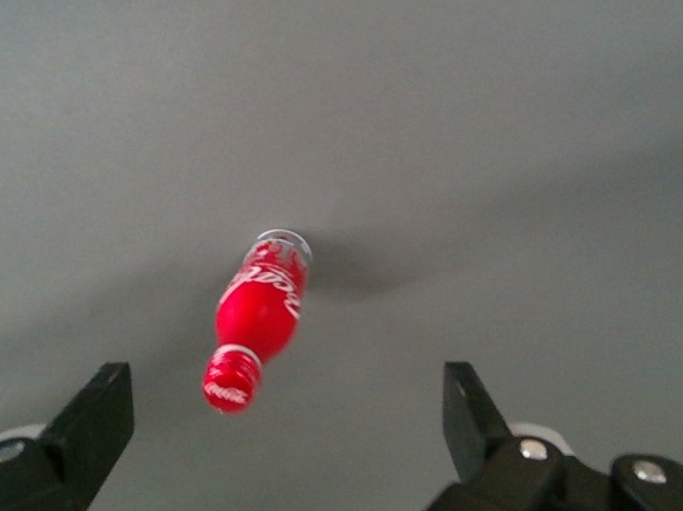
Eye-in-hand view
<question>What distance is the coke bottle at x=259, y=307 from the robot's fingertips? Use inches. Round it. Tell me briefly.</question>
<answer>The gap from the gripper tips to the coke bottle at x=259, y=307 is around 6 in.</answer>
